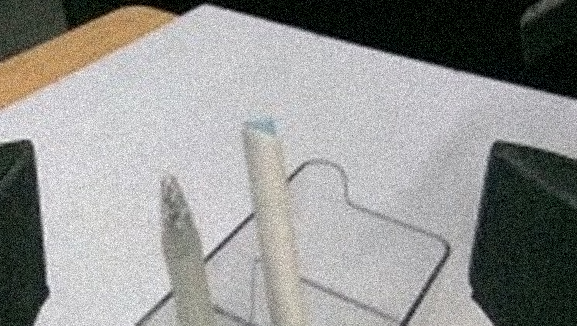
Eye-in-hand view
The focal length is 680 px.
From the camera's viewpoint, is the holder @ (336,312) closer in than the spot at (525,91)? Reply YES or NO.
YES.

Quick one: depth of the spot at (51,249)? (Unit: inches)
14.3 inches.

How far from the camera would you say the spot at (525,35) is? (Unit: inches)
13.5 inches.

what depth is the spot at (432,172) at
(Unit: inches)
17.6 inches.

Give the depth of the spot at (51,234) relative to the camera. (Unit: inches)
14.7 inches.

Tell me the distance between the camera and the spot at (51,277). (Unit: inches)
13.5 inches.

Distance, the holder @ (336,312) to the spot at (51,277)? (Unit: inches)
7.2 inches.

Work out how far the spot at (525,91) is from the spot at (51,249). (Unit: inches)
14.7 inches.

